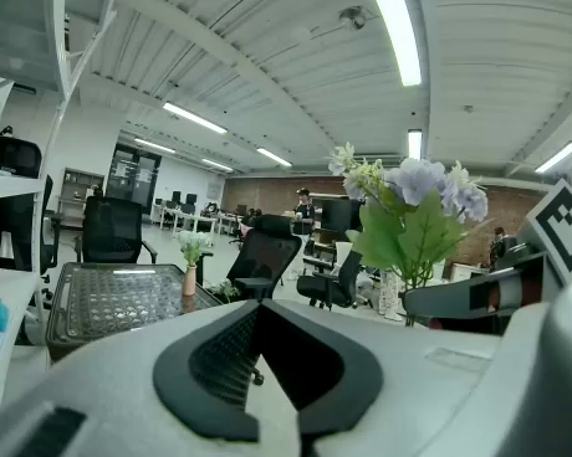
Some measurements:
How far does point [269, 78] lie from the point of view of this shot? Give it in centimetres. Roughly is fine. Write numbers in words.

One hundred ninety-two centimetres

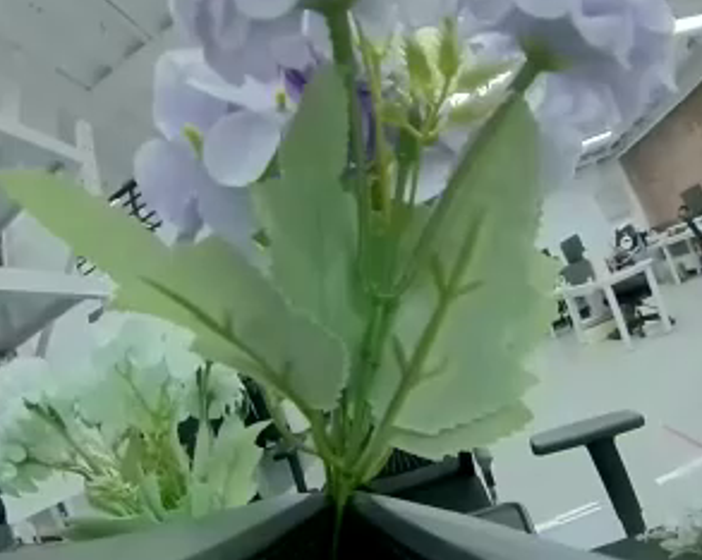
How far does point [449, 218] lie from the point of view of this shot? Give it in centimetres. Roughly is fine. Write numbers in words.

Nine centimetres

